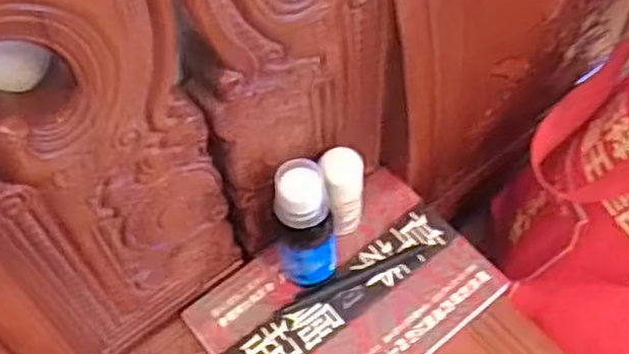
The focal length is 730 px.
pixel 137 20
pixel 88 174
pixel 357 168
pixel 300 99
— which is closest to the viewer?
pixel 137 20

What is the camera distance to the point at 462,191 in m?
0.802

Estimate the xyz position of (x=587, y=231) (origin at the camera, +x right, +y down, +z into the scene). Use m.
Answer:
(0.245, 0.050, 0.659)

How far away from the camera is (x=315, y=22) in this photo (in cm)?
47.3

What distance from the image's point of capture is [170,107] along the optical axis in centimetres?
44.9

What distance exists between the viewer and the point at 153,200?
1.638 ft

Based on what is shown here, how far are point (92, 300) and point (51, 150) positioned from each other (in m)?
0.166

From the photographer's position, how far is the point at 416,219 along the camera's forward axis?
656 millimetres

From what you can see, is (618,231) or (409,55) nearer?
(409,55)

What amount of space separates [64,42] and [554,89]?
1.820 feet

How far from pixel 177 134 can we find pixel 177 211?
8.1 cm

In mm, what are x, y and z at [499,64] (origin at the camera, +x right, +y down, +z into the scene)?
(165, -100, 664)

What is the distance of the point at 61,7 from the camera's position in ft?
1.139

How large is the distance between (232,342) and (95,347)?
0.109 meters

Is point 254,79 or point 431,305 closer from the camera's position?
point 254,79

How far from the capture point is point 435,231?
647mm

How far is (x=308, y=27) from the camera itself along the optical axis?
1.556ft

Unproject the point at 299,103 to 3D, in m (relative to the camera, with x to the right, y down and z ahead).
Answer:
(-0.011, -0.052, 0.535)

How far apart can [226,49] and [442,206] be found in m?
0.407

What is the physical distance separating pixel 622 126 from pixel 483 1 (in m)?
0.155

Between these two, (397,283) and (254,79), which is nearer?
(254,79)

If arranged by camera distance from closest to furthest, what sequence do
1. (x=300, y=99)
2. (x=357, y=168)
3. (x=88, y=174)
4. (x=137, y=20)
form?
(x=137, y=20) → (x=88, y=174) → (x=300, y=99) → (x=357, y=168)

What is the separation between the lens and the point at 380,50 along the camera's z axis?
0.549m
